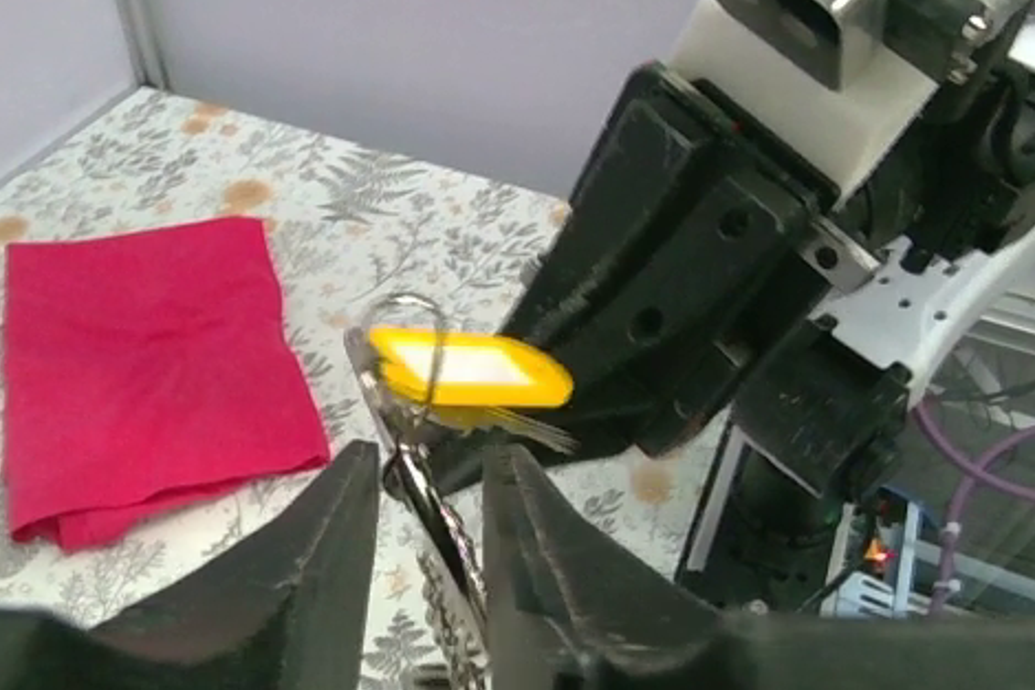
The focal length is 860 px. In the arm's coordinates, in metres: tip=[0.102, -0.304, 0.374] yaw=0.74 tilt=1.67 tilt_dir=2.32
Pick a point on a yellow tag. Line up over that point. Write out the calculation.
Yellow tag: pixel (487, 369)
Where the gripper would land: below the picture
Gap right in the picture ≈ 0.015 m
Gap up in the picture ≈ 0.049 m
Picture right, in the arm's axes = (cos(yaw), sin(yaw)) = (cos(0.74), sin(0.74)) = (0.738, 0.674)
Picture up, in the arm's axes = (-sin(yaw), cos(yaw)) = (-0.674, 0.738)
Move = gap right · picture right + gap up · picture up = 0.015 · (0.738, 0.674) + 0.049 · (-0.674, 0.738) = (-0.022, 0.046) m
Target = tip + move = (0.102, -0.304) + (-0.022, 0.046) = (0.080, -0.258) m
Distance to move = √((-0.022)² + 0.046²) = 0.051 m
Already lined up (within 0.02 m)? 0.051 ≥ 0.02, so no
